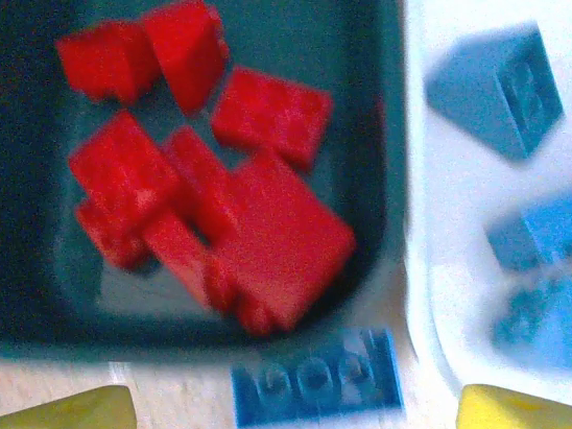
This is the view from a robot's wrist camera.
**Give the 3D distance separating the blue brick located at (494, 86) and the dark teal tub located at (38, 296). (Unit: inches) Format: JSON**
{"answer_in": 8.4}

